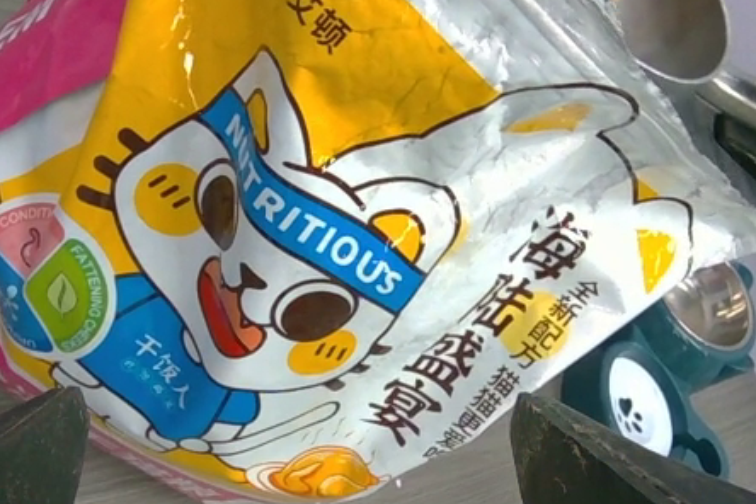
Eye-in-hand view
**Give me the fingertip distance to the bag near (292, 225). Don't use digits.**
six centimetres

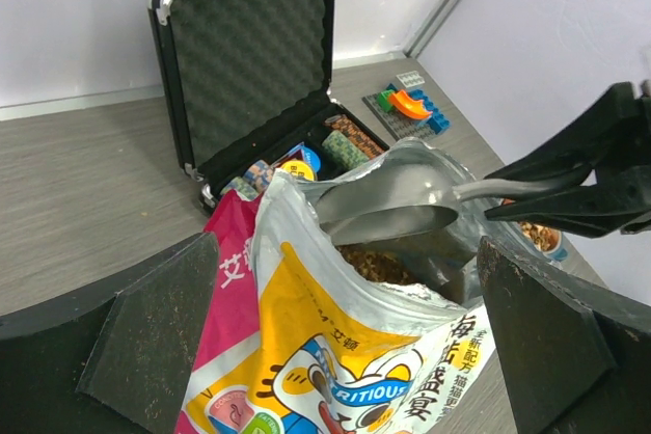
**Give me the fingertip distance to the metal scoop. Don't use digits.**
sixteen centimetres

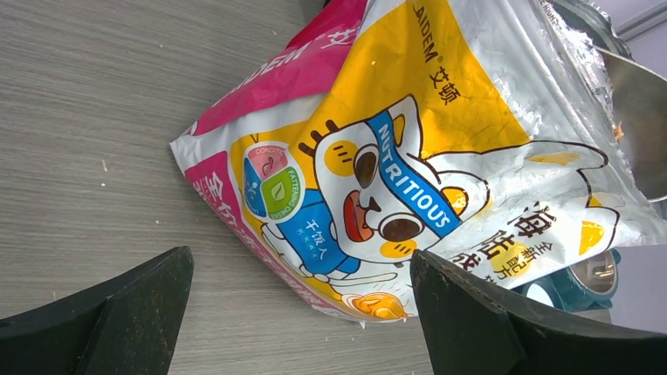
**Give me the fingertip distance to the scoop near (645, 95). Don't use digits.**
twenty-five centimetres

